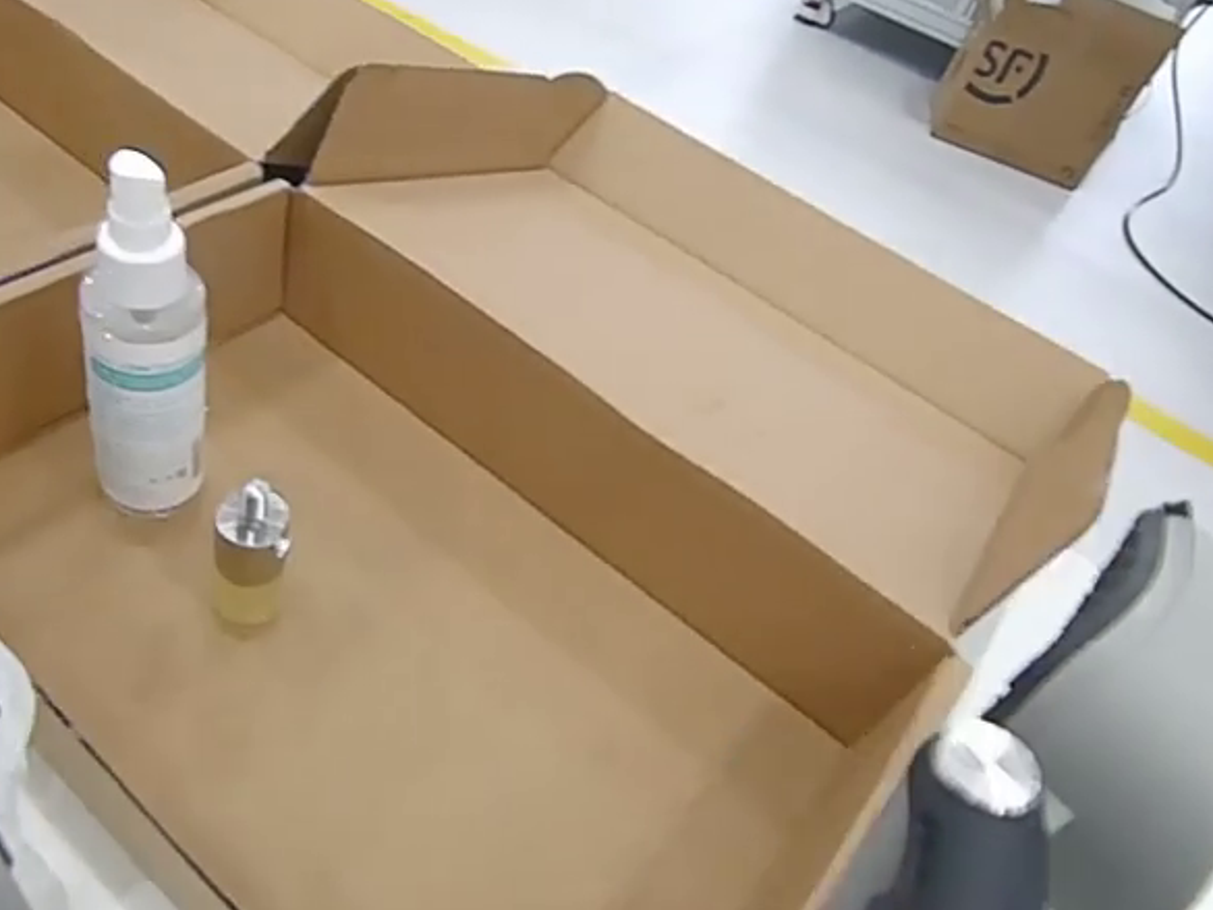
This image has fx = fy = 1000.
Question: Is the width of the white spray bottle larger than 2 inches? Write 1 for yes and 0 for no.
Answer: 0

Question: With the gripper camera fixed, should the white spray bottle be shifted right or left to centre it horizontally?
Answer: right

Question: Should the white spray bottle go down or up in the frame in order to reach the small brass-and-steel fitting?
Answer: down

